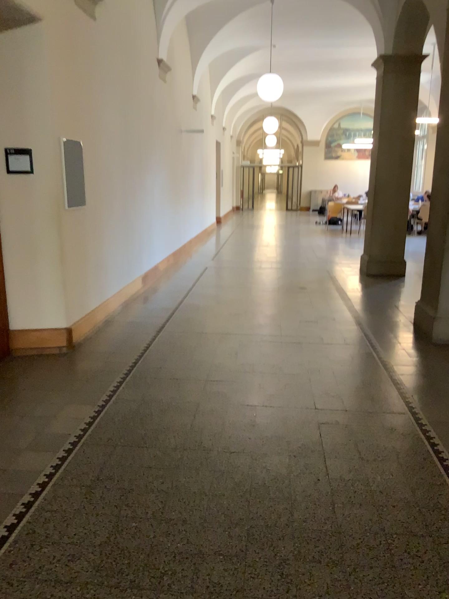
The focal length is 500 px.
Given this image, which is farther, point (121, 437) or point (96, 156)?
point (96, 156)

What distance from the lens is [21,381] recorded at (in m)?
3.82

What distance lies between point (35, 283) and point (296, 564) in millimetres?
3217

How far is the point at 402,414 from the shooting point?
11.0 ft

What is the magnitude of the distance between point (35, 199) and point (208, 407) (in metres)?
2.26

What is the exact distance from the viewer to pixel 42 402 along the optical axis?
3.48 m

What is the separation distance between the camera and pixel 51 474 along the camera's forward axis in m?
2.59

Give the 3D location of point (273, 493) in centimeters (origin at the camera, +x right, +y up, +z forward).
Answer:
(25, -100, 248)

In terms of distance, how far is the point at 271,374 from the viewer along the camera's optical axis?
4031 millimetres

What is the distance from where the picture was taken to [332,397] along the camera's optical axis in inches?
142

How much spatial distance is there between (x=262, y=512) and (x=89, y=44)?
435cm

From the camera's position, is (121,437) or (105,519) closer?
(105,519)

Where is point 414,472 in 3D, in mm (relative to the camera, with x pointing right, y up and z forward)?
(1017, -960, 2662)

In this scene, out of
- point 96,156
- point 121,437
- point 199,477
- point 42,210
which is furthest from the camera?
point 96,156

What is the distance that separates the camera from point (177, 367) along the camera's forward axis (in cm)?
415

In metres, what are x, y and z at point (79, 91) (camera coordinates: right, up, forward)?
(-1.34, 1.87, 4.62)

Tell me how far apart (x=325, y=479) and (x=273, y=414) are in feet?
2.59

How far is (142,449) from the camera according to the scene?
2887 mm

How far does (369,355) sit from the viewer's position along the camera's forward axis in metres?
4.44

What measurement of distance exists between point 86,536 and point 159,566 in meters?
0.38

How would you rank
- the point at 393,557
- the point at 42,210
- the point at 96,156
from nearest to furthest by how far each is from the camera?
the point at 393,557 < the point at 42,210 < the point at 96,156

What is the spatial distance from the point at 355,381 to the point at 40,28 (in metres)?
3.69
